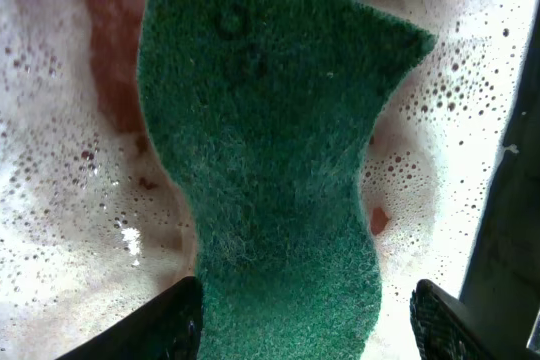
left or right for the green sponge located at (259, 83)
Format: JSON Answer: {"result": "left"}
How far ahead of the fingertips is the green sponge located at (259, 83), measured along the gripper's pointing direction (centimeters)? Format: JSON Answer: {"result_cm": 0.8}
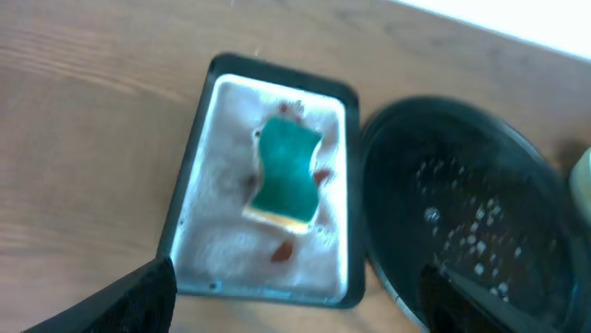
left or right for the green sponge located at (283, 203)
Format: JSON Answer: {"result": "left"}
How far ahead of the fingertips is the green sponge located at (283, 203), measured along the gripper's pointing direction (centimeters)? Format: JSON Answer: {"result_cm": 18.4}
